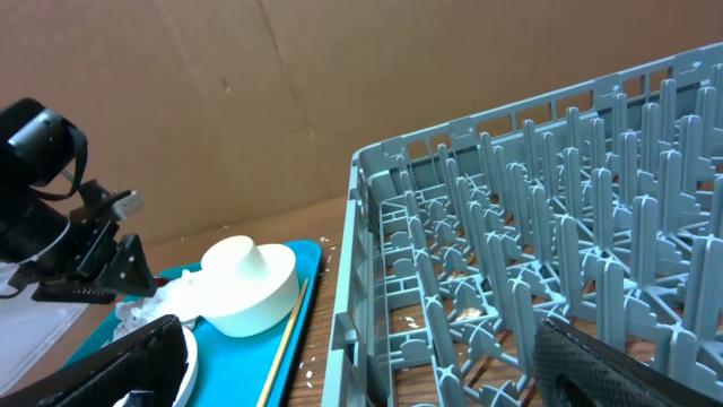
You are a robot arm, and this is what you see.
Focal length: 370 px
From the hand's current position, the cup seen at <249, 288> is to the left.
For the fingertips to be even with the cup seen at <249, 288>, the arm must advance 22.8 cm.
